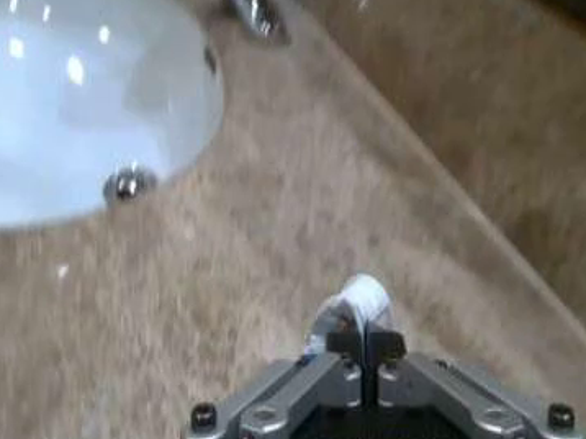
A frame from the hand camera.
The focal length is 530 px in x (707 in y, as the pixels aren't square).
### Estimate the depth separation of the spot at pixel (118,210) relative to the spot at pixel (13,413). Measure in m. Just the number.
0.101

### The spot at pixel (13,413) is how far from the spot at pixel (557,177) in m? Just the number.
0.326

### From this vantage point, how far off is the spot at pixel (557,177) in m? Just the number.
0.337

